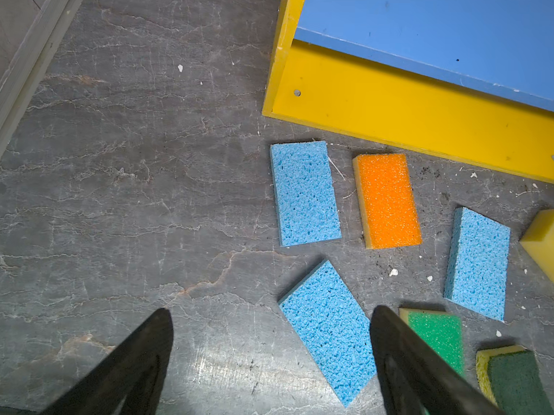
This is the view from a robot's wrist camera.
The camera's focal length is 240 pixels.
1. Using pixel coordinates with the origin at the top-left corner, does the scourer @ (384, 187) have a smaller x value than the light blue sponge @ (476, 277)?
yes
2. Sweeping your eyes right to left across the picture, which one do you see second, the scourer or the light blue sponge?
the scourer
